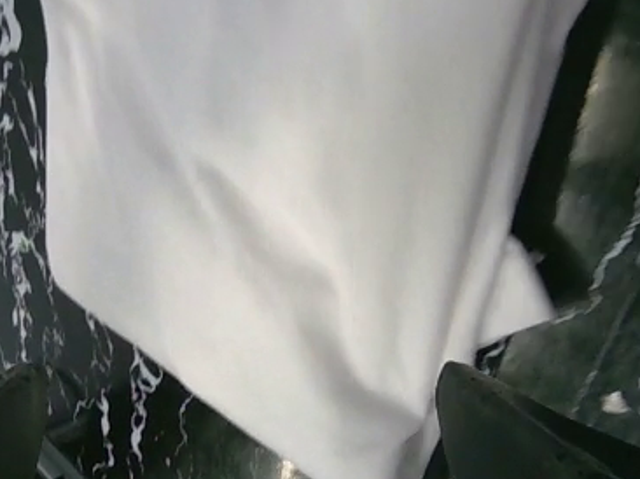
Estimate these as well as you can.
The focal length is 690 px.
<question>Need to know: does aligning with the white cloth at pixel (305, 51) require a leftward move of the jaws?
a) No b) Yes</question>
<answer>a</answer>
<question>How far in front of the end effector tip, along its axis, is the white cloth?
a) 19.4 cm b) 35.4 cm c) 10.7 cm</question>
<answer>c</answer>
